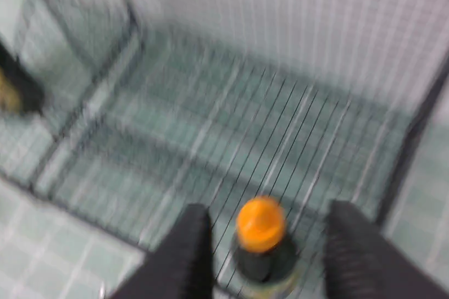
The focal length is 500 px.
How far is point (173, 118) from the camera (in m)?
0.599
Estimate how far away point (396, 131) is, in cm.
57.2
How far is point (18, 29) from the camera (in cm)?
66.8
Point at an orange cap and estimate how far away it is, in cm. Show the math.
Pixel: (261, 218)
Edges: (261, 197), (261, 252)
Size in pixels = 252 - 197 = 55 px
Physical size ≈ 4.0 cm
Distance = focal length * physical size / size in pixels = 500 * 4.0 / 55 = 36.4 cm
